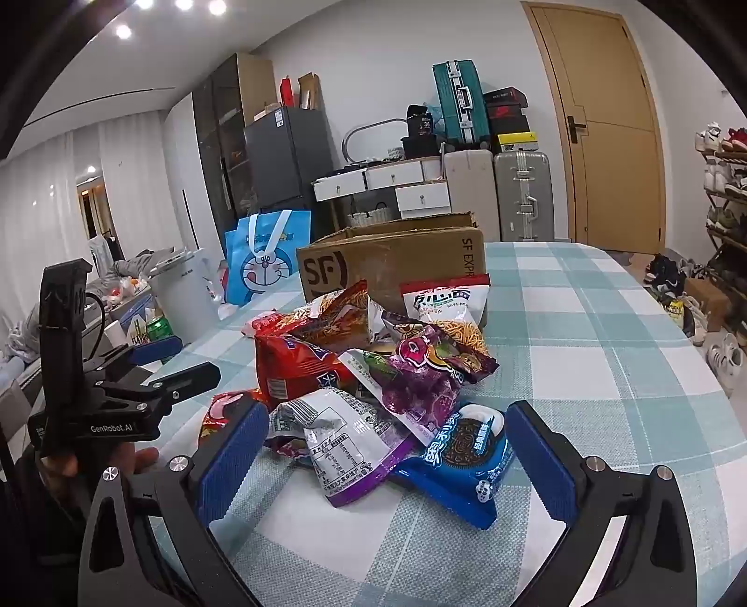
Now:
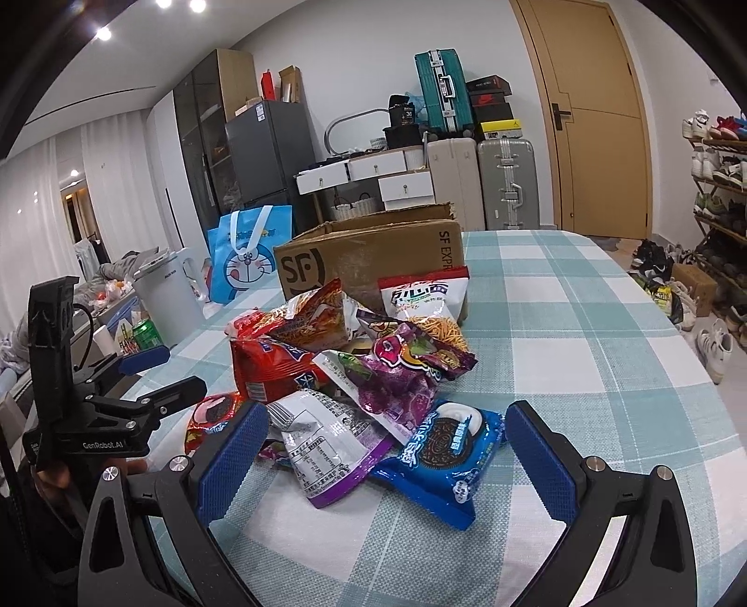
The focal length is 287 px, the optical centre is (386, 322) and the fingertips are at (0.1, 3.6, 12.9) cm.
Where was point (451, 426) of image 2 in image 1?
[474, 427]
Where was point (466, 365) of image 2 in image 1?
[487, 369]
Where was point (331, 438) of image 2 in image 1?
[354, 435]
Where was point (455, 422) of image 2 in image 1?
[478, 423]
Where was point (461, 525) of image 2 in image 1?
[482, 525]
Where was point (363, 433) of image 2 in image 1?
[386, 432]
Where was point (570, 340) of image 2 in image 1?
[586, 348]
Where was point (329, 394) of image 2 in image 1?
[352, 393]
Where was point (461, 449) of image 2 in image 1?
[484, 449]
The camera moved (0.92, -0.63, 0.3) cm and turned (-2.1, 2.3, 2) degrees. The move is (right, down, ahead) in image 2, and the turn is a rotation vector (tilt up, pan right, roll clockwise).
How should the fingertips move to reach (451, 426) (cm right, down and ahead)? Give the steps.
Match in image 1: (474, 427)
Lens distortion: too large to triangulate
Depth by eye ~ 15.5 cm
Right of the camera ~ 3.7 cm
Down from the camera ~ 6.0 cm
Offset = (right, down, depth) - fingertips = (3.7, 6.0, 15.5) - (0.1, 3.6, 12.9) = (3.6, 2.4, 2.6) cm
If I closed now, would that point be between the fingertips? no
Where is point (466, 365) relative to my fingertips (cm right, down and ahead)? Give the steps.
Match in image 1: (487, 369)
Lens distortion: too large to triangulate
Depth by eye ~ 20.0 cm
Right of the camera ~ 5.7 cm
Down from the camera ~ 3.1 cm
Offset = (right, down, depth) - fingertips = (5.7, 3.1, 20.0) - (0.1, 3.6, 12.9) = (5.6, -0.5, 7.1) cm
If I closed now, would that point be between the fingertips? no
